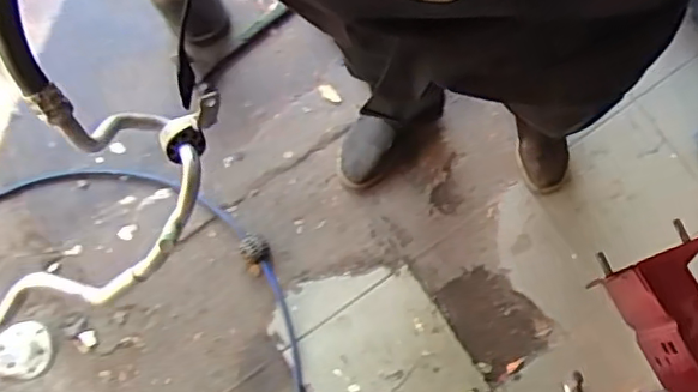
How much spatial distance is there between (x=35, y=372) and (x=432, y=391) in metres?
0.79

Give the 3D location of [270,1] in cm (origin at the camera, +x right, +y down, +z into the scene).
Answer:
(-16.9, -42.5, 153.2)

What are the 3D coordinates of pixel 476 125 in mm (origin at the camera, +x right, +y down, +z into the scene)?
(275, -152, 1472)

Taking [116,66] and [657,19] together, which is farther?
[116,66]

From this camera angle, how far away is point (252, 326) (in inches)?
57.29

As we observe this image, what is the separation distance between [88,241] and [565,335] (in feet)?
3.26

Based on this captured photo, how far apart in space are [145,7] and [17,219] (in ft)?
1.71

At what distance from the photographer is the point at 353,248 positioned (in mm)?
1458

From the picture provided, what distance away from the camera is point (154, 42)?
5.131 ft

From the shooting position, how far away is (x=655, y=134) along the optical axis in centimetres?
141.4

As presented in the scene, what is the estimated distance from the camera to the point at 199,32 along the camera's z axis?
153.3 cm

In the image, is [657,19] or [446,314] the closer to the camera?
[657,19]

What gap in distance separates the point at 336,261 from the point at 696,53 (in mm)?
867

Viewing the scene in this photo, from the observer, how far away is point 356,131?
143.3 cm

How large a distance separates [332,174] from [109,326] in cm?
53.5

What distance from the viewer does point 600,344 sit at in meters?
1.37

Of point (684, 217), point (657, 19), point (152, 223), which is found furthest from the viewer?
point (152, 223)

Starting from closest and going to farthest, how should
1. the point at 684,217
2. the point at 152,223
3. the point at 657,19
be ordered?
the point at 657,19
the point at 684,217
the point at 152,223

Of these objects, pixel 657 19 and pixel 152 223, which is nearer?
pixel 657 19

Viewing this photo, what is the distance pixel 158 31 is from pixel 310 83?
0.36 metres

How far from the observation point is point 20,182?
4.971 ft

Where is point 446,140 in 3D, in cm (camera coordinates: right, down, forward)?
(20.9, -11.8, 147.3)

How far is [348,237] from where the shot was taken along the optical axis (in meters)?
1.46
